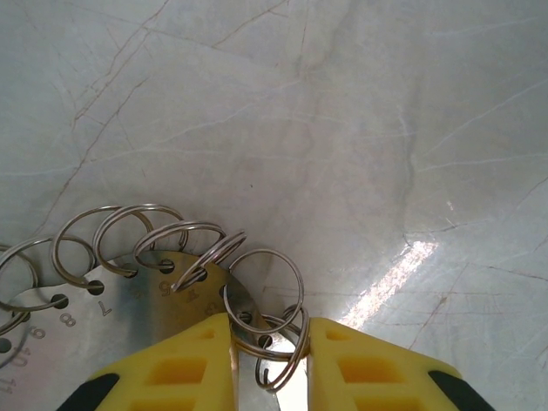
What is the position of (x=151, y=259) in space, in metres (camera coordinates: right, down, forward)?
(-0.033, 0.014, 0.092)

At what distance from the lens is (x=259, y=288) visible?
0.324 ft

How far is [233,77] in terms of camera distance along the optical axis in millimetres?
89

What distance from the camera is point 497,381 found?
11.7 centimetres

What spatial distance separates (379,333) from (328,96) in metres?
0.074

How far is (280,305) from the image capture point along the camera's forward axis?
101mm

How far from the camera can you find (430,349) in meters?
0.111

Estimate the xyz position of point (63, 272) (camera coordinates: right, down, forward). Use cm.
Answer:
(-5.5, 1.8, 8.8)

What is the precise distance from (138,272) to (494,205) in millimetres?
109

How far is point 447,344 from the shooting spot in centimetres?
11.2

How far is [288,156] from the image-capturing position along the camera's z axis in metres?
0.095

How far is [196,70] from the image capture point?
88 mm

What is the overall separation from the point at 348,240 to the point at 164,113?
6.2 cm

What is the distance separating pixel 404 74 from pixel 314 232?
2.02 inches

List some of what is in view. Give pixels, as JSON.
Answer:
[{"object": "keyring", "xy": [144, 299]}]
